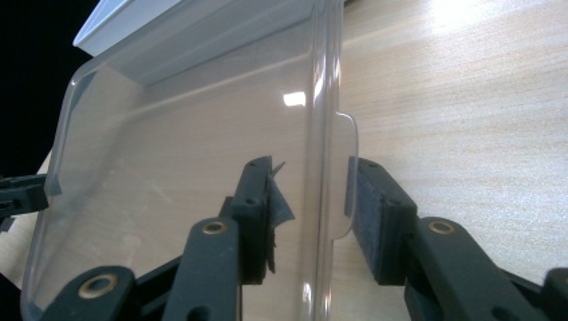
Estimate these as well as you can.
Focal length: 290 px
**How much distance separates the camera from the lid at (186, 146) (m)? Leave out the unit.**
0.216

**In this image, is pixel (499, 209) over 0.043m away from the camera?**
yes

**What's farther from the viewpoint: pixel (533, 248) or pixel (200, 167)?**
pixel (200, 167)

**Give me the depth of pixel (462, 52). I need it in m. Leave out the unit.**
0.134

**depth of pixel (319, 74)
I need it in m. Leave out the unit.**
0.169

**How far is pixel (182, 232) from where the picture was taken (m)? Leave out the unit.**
0.183

